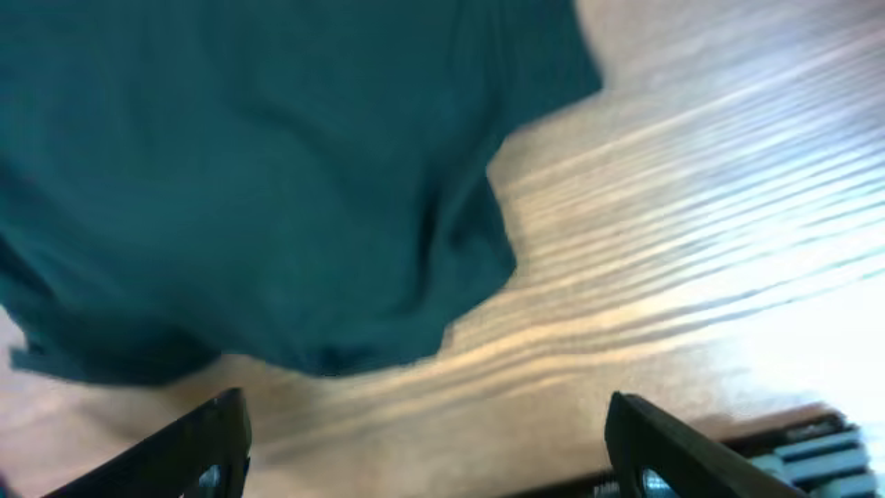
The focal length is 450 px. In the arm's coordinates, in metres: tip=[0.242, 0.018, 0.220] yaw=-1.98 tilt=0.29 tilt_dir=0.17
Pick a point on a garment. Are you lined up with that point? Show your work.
Garment: pixel (250, 143)
Spot straight below the gripper: (491, 237)
Offset right in the picture ≈ -0.174 m
Offset up in the picture ≈ 0.065 m
Picture right, in the arm's axes = (cos(yaw), sin(yaw)) = (cos(-1.98), sin(-1.98)) = (-0.398, -0.917)
Picture up, in the arm's axes = (-sin(yaw), cos(yaw)) = (0.917, -0.398)
Move = offset right × picture right + offset up × picture up = -0.174 × (-0.398, -0.917) + 0.065 × (0.917, -0.398) = (0.129, 0.134) m
Target = tip + move = (0.242, 0.018) + (0.129, 0.134) = (0.371, 0.152) m
Length of the move = √(0.129² + 0.134²) = 0.186 m
Lined up (within 0.02 m)? 0.186 ≥ 0.02, so no
